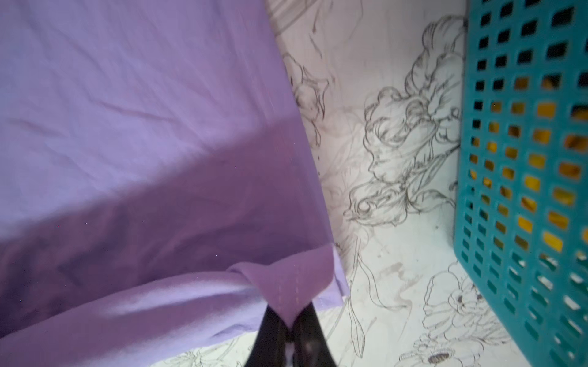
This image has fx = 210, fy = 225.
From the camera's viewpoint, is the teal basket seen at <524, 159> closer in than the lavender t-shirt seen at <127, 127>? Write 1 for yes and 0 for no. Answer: 1
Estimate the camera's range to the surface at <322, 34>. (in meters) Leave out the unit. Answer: 0.126
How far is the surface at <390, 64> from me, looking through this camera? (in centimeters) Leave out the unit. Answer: 13.4
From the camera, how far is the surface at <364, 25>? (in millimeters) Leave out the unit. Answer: 126
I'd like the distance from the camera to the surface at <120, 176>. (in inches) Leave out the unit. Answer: 5.2
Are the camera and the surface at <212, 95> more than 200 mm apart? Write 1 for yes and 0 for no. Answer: 0
